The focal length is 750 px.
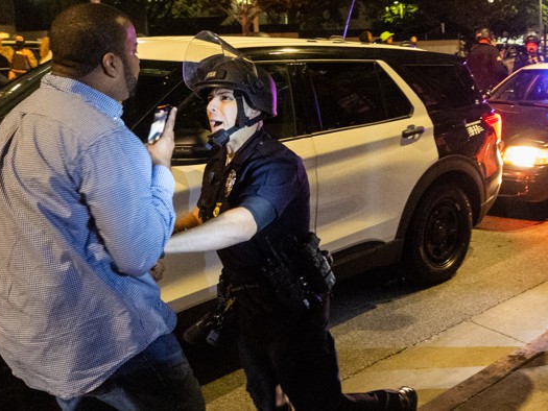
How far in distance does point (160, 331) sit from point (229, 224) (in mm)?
457

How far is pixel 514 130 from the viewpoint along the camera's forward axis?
25.4 ft

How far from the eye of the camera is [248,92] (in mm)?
2609

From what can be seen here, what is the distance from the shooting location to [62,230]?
1789 mm

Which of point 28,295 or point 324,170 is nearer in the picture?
point 28,295

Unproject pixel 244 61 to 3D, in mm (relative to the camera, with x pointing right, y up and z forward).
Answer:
(-106, 526, 2741)

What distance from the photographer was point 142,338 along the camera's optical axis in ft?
6.46

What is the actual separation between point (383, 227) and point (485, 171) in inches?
52.1

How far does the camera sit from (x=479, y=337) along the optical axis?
4.61 metres

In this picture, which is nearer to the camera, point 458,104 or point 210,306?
point 210,306

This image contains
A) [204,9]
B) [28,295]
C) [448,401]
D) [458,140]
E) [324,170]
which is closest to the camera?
[28,295]

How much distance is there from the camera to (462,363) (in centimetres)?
425

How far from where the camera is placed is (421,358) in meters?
4.37

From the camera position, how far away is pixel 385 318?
507 cm

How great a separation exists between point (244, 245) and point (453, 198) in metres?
3.30

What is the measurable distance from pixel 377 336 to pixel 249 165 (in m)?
2.52

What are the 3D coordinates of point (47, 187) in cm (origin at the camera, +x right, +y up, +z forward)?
(-52, 4, 175)

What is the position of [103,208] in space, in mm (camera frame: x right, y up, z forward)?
(-395, -6, 1754)

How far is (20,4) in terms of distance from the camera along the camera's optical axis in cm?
2724

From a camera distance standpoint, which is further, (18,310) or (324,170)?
(324,170)

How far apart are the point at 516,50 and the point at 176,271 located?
1971 cm

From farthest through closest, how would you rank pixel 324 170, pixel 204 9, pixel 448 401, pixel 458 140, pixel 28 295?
pixel 204 9 > pixel 458 140 > pixel 324 170 > pixel 448 401 > pixel 28 295

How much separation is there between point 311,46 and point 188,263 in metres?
1.76
